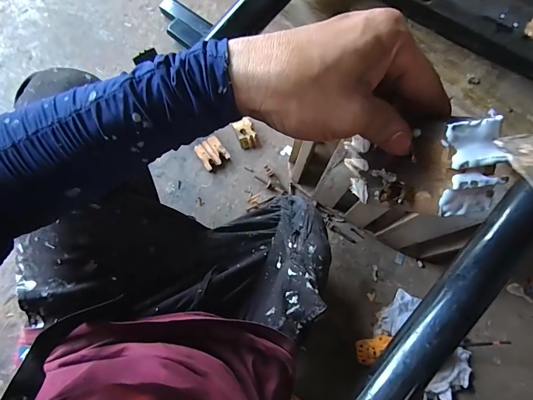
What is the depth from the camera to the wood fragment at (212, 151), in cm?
87.2
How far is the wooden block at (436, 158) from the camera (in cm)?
24.0
